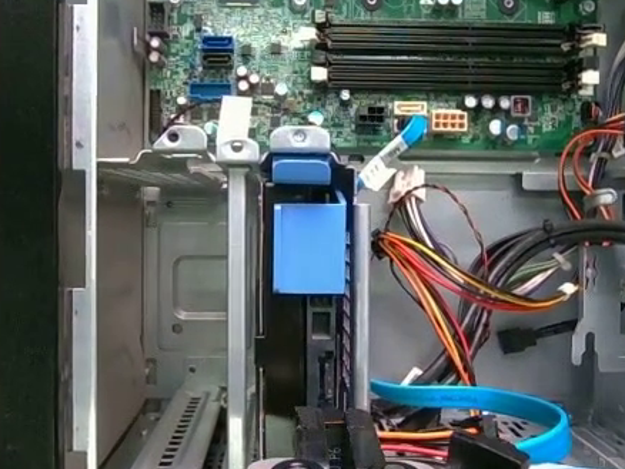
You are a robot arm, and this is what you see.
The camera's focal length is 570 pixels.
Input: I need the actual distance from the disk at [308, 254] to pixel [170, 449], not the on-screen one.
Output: Approximately 12.3 cm.
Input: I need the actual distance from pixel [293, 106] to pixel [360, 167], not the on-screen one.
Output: Approximately 5.2 cm.
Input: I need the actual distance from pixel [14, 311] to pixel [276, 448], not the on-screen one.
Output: Approximately 8.5 cm.
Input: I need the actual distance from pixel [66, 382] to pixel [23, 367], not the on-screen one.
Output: Approximately 1.2 cm.
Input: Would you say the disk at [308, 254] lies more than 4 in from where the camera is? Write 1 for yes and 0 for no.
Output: 1
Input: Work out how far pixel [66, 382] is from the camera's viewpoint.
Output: The camera is 15.2 cm from pixel [66, 382].
